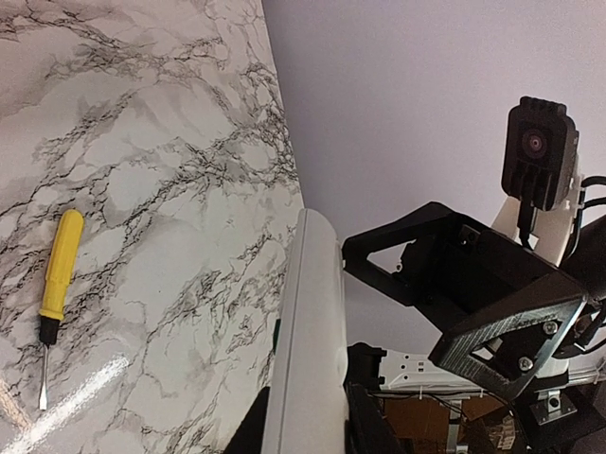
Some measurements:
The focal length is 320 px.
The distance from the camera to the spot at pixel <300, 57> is 22.9 inches.
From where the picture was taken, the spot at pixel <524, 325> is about 4.1 inches away.
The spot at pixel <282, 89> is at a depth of 24.2 inches.
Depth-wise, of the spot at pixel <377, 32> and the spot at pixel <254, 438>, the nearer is the spot at pixel <254, 438>.
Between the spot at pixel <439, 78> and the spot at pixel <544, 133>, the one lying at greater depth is the spot at pixel <439, 78>.
